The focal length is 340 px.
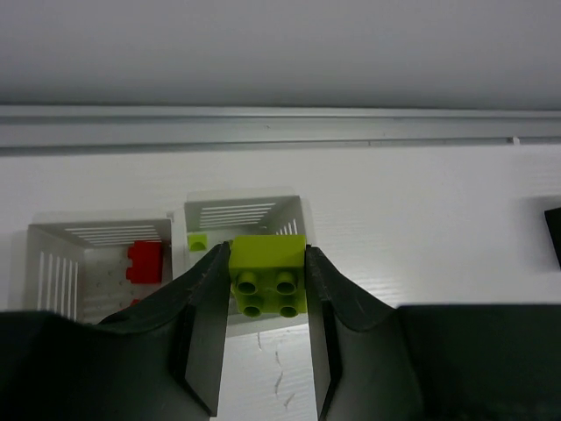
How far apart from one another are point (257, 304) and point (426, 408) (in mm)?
111

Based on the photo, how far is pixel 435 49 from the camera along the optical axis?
0.311m

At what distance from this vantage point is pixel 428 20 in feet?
0.892

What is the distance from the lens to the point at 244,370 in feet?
0.942

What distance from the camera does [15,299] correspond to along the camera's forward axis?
0.174m

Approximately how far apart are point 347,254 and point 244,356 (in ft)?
0.438

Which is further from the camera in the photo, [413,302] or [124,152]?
[413,302]

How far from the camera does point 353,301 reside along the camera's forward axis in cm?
8.5

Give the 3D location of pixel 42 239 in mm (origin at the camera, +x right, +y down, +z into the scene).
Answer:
(-139, 16, 196)

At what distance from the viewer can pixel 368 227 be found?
1.151ft

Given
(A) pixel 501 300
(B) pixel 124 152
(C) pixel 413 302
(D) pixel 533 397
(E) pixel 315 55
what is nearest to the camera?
(D) pixel 533 397

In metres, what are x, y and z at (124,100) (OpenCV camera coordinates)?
(-0.154, -0.106, 0.329)

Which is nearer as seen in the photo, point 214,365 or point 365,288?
point 214,365

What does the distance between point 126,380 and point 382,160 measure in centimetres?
35.6

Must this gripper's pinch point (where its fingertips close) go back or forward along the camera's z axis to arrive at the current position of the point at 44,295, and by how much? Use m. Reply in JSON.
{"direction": "forward", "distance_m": 0.048}

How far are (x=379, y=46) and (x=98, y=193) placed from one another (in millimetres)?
273

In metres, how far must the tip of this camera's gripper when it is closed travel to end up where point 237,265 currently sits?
0.019

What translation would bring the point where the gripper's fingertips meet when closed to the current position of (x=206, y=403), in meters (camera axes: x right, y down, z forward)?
(-0.015, 0.036, -0.053)

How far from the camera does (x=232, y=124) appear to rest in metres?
0.346

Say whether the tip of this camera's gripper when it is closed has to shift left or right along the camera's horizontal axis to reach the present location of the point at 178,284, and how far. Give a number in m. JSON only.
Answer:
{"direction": "left", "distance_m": 0.024}

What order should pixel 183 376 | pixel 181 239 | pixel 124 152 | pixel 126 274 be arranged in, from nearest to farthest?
1. pixel 183 376
2. pixel 181 239
3. pixel 126 274
4. pixel 124 152

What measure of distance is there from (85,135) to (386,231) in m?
0.304

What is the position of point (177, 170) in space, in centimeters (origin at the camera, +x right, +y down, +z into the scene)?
(-9.8, -3.7, 31.4)

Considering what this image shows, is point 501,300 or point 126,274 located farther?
point 501,300

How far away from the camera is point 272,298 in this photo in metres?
0.142

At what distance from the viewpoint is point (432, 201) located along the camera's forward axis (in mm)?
380

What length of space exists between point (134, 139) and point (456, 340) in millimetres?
339
